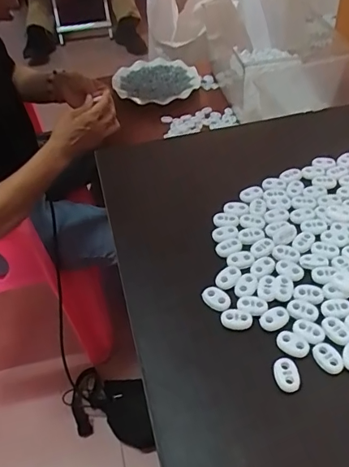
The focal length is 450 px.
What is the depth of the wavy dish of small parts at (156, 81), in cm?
99.4
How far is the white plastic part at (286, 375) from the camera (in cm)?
29.9
